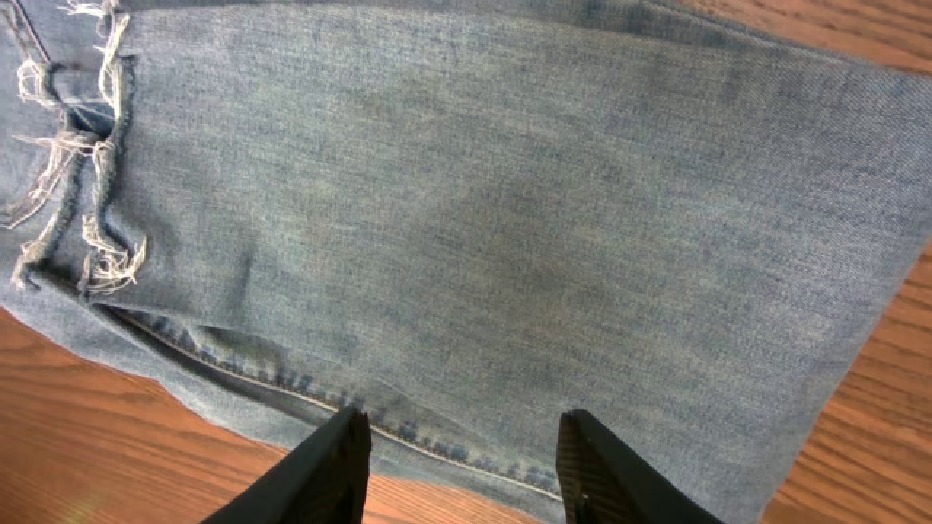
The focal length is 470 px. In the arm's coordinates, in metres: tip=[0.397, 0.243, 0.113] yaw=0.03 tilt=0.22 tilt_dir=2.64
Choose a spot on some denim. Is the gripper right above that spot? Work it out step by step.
Denim: pixel (474, 217)
Spot straight below the gripper: (515, 258)
Error right in the picture ~ -0.019 m
Error up in the picture ~ 0.017 m
Picture right, in the arm's axes = (cos(yaw), sin(yaw)) = (cos(0.03), sin(0.03)) = (1.000, 0.030)
Picture up, in the arm's axes = (-sin(yaw), cos(yaw)) = (-0.030, 1.000)
Move = error right * picture right + error up * picture up = -0.019 * (1.000, 0.030) + 0.017 * (-0.030, 1.000) = (-0.020, 0.016) m
Target = tip + move = (0.397, 0.243) + (-0.020, 0.016) = (0.377, 0.259) m
Distance to move = sqrt((-0.020)**2 + 0.016**2) = 0.026 m
Lined up (within 0.02 m)? 0.026 >= 0.02, so no
